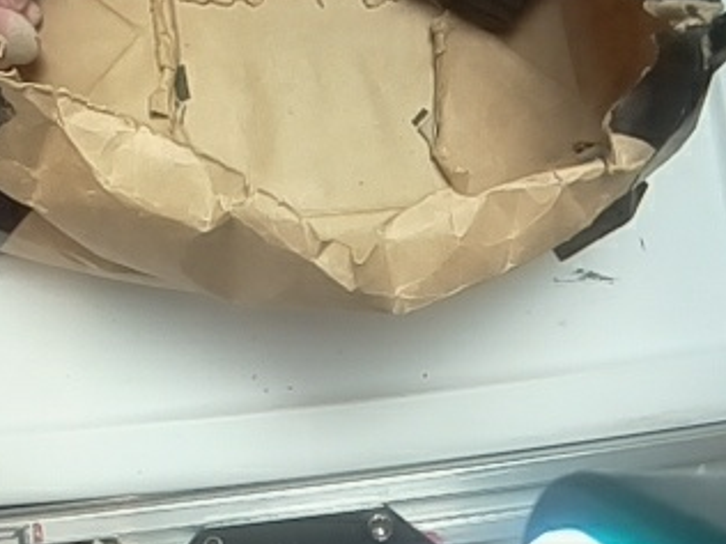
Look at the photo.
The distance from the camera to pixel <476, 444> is 30 cm.
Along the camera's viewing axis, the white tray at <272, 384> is 29 cm out.
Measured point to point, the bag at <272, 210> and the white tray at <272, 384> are 13 cm apart.
